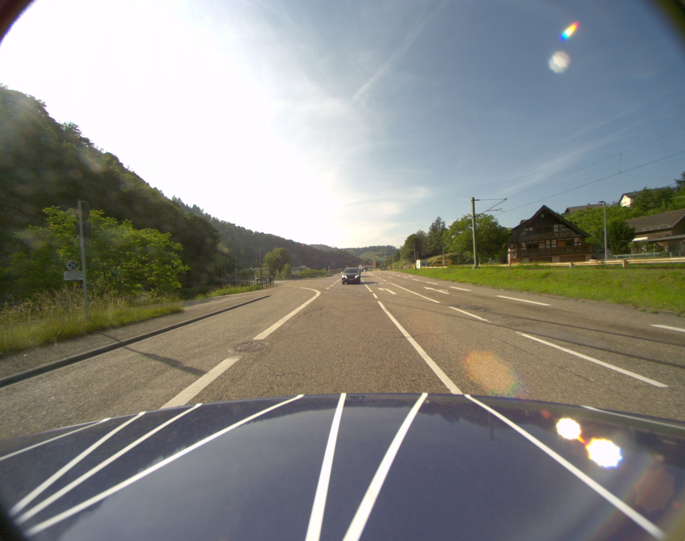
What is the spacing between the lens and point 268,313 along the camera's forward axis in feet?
31.2

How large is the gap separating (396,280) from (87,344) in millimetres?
23931

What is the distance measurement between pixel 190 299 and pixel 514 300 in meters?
20.8

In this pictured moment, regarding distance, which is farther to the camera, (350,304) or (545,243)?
(545,243)

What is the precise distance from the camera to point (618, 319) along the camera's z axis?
7.02m

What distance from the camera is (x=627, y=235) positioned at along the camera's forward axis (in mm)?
28616

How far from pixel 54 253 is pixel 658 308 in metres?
27.8

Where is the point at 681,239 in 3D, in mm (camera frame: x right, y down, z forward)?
(33912, -3393, 24132)

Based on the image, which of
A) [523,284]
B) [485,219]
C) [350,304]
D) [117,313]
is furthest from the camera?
[485,219]

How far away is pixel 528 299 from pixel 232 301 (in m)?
15.0

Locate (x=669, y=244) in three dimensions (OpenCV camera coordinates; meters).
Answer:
(38.95, -3.39, 28.77)

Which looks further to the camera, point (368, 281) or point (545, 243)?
point (545, 243)

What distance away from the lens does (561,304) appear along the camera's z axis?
9.37 m

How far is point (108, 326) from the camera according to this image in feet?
21.7

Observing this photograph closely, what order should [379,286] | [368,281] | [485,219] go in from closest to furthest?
1. [379,286]
2. [368,281]
3. [485,219]

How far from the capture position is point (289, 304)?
12.1m

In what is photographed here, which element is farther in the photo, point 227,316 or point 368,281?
point 368,281

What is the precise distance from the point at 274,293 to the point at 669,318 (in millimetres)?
18064

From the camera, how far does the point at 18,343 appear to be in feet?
15.9

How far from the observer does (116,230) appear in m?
16.7

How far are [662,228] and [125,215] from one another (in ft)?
339

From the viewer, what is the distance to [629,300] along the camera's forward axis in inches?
329

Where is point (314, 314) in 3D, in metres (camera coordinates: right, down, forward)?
(-1.11, 1.55, 8.99)
